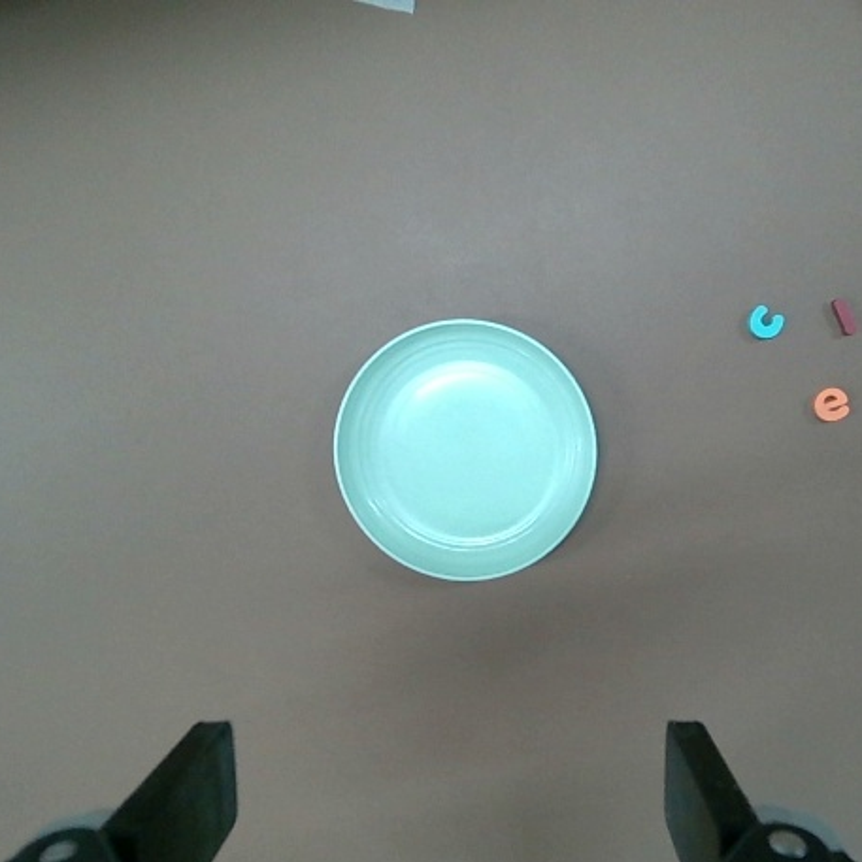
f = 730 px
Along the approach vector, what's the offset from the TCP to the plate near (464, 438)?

407 mm

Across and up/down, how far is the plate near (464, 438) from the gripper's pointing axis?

left by 16 mm and up by 44 mm

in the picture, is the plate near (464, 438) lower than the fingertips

no

